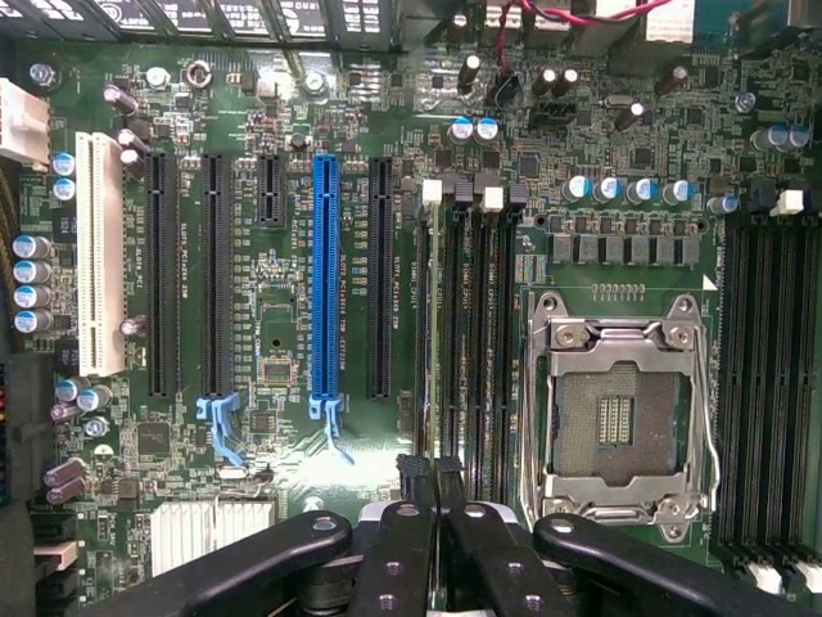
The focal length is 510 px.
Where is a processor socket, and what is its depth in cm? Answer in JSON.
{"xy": [623, 413], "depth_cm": 20.5}
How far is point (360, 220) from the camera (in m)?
0.198
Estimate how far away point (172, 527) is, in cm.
19.1
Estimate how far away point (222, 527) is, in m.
0.193
